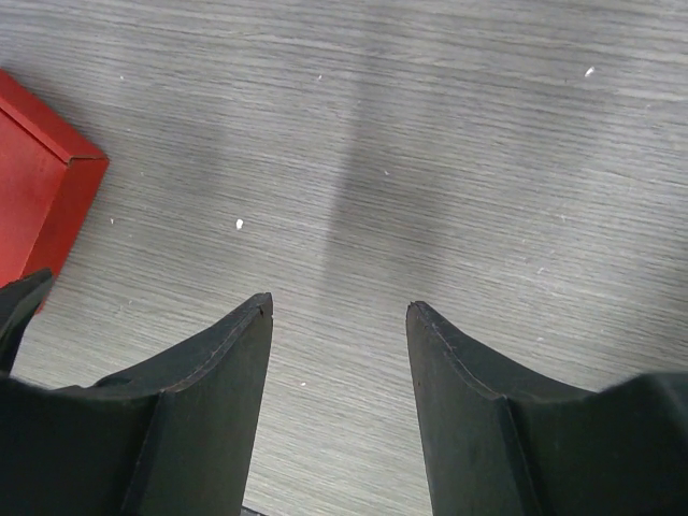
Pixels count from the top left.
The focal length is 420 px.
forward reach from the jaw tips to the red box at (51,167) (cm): 8.6
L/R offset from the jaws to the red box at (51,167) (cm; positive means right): -14.5
